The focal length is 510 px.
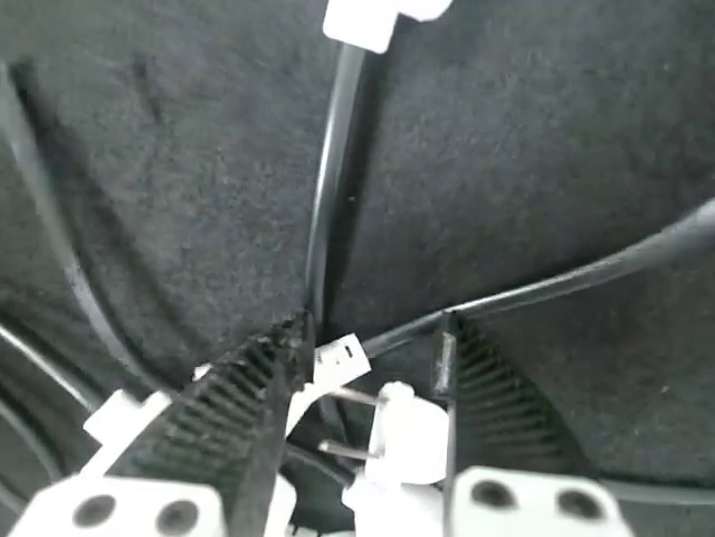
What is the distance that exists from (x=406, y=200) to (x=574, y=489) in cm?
6.1

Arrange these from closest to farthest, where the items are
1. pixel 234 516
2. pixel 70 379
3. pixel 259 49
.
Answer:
pixel 234 516
pixel 259 49
pixel 70 379

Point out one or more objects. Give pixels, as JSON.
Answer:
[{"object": "black cord", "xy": [336, 147]}]

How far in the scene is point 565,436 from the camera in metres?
0.087

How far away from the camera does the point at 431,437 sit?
12.3cm

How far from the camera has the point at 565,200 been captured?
10.6cm

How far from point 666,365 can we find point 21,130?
6.06 inches

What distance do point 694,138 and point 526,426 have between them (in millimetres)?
65

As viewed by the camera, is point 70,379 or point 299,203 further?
point 70,379

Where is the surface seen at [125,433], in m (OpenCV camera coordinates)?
(-0.052, 0.040, 0.119)

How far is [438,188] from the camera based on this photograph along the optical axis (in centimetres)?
10.7

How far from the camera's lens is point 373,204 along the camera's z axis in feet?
0.359

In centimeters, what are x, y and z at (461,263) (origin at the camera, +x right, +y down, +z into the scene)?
(2.5, 0.0, 11.3)

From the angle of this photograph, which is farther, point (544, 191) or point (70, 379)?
point (70, 379)

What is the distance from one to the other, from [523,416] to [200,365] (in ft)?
0.258

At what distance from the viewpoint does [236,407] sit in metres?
0.097

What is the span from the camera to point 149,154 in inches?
4.28

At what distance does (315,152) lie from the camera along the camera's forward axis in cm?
10.6
